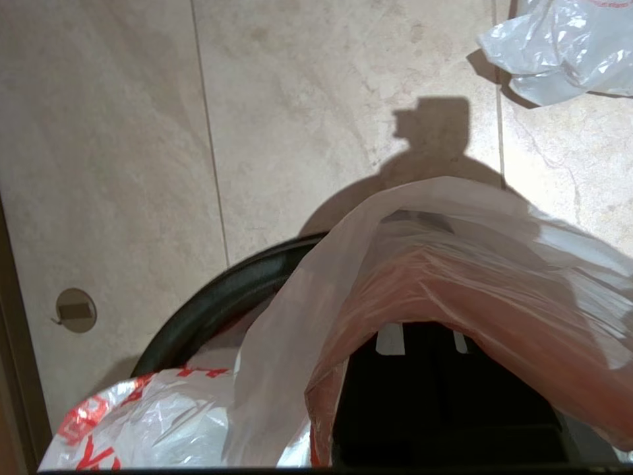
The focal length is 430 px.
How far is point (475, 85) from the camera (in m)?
0.400
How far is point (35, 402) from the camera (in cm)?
56.6
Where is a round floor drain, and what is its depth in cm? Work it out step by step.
Pixel: (76, 305)
Edge pixels: (76, 288), (76, 332)
Span in pixels = 332 − 288 = 44 px
True span ≈ 5.7 cm
Depth = focal length × true span / span in pixels = 430 × 5.7 / 44 = 55.7 cm
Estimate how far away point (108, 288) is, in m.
0.521
